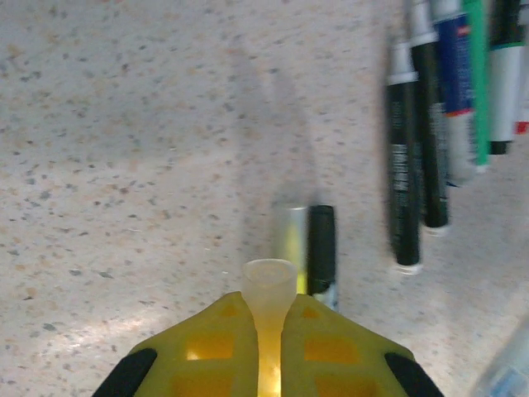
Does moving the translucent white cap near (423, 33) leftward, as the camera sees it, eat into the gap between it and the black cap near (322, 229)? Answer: Yes
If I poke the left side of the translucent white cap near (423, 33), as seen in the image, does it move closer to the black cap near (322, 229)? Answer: No
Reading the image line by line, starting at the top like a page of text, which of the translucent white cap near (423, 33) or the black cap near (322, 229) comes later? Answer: The black cap
